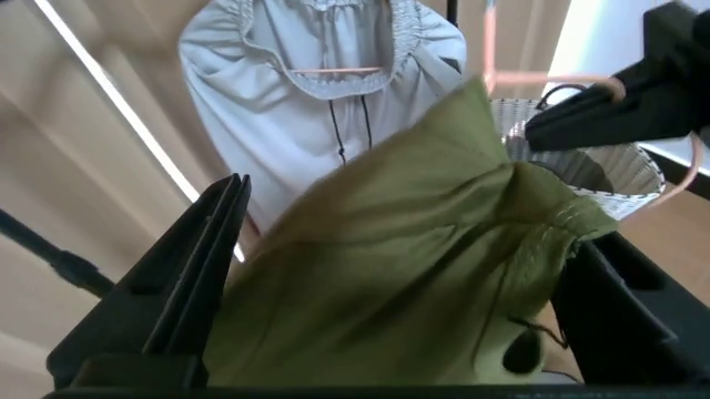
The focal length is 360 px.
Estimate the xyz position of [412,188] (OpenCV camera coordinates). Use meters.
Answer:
(0.023, -0.004, 0.132)

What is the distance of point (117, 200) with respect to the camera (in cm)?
73.1

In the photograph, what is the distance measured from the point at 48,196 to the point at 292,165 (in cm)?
41.2

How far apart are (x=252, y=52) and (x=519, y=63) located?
1.247 m

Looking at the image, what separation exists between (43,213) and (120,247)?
0.572 feet

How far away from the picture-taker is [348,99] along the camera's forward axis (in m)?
0.570

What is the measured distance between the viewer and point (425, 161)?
0.135m

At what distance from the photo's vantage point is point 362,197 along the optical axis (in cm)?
13.3

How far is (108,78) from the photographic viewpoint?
0.549 metres

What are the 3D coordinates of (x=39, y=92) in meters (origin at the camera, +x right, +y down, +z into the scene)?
(-0.452, -0.157, 0.534)

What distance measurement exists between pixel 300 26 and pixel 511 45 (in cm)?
105.5

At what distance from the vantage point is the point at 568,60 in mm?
1517

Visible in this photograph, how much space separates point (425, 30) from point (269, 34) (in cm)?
23.5

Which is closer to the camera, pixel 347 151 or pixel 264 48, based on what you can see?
pixel 264 48

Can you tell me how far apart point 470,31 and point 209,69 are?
796mm

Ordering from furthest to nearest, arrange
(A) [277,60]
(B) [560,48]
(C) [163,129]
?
(B) [560,48] → (C) [163,129] → (A) [277,60]

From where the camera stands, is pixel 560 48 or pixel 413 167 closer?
pixel 413 167

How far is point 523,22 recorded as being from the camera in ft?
4.186

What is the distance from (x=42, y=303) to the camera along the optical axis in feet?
2.353

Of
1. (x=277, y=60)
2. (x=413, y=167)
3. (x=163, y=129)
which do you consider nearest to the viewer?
(x=413, y=167)

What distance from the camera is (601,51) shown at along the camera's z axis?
1367mm

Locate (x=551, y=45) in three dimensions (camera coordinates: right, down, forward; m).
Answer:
(0.858, -0.650, 1.527)
